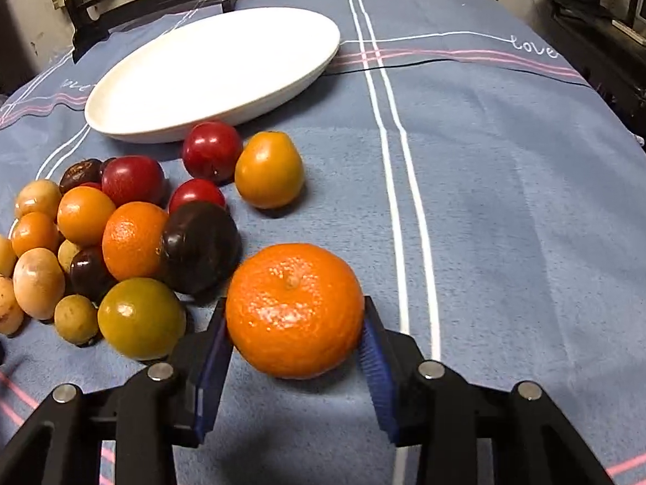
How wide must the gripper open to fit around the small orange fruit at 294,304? 0.042 m
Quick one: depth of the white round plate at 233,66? 0.319 m
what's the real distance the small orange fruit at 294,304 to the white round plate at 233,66 0.296 m
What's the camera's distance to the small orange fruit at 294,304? 0.093 m
